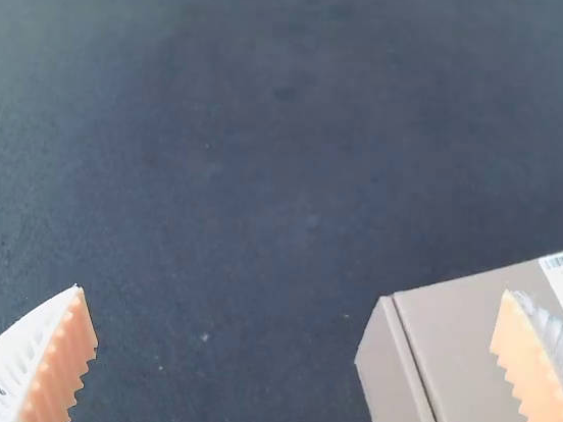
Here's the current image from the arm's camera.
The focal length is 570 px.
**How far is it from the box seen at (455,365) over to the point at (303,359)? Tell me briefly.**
Just about 11.8 centimeters.

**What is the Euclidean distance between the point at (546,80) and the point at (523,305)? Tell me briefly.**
Around 50.3 centimeters.

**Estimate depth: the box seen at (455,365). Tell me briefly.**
Approximately 25.2 centimeters.

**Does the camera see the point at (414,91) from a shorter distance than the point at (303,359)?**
no

